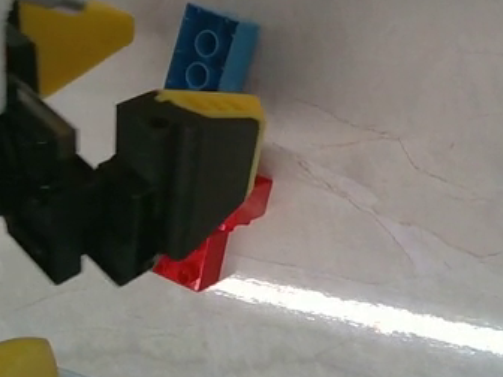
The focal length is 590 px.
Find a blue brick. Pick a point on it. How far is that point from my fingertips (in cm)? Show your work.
Where the fingertips would meet: pixel (298, 365), depth ≈ 9.3 cm
Blue brick: pixel (214, 45), depth ≈ 28.9 cm
Forward = object depth - fingertip depth = 28.9 - 9.3 = 19.6 cm
Right of the fingertips ≈ -3.8 cm
Down from the fingertips ≈ -8.3 cm
Total distance = √(forward² + right² + down²) = √(19.6² + (-3.8)² + (-8.3)²) = 21.6 cm
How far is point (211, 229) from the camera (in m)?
0.212
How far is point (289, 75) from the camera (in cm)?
28.7
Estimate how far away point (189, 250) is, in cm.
20.3
